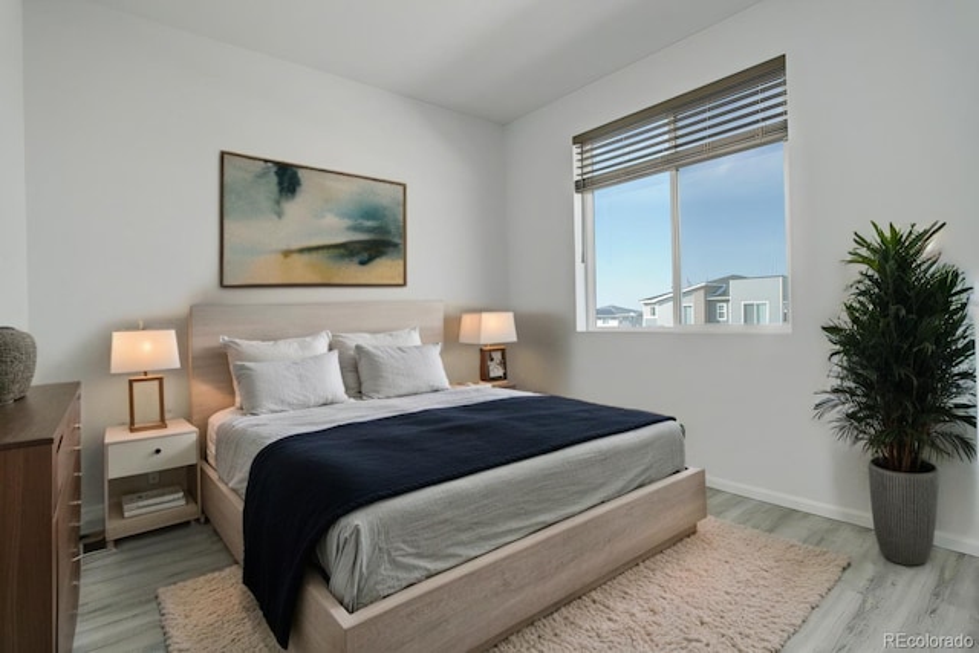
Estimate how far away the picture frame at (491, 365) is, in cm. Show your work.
Edge pixels: (493, 345), (493, 381)
Physical size ≈ 32.2 cm
Size in pixels = 381 - 345 = 36 px
Focal length ≈ 510 px
Depth = focal length × physical size / size in pixels = 510 × 32.2 / 36 = 456.2 cm
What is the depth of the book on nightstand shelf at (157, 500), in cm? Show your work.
Edge pixels: (121, 507), (185, 494)
Physical size ≈ 34.9 cm
Size in pixels = √((185 - 121)² + (507 - 494)²) = 65 px
Depth = focal length × physical size / size in pixels = 510 × 34.9 / 65 = 273.8 cm
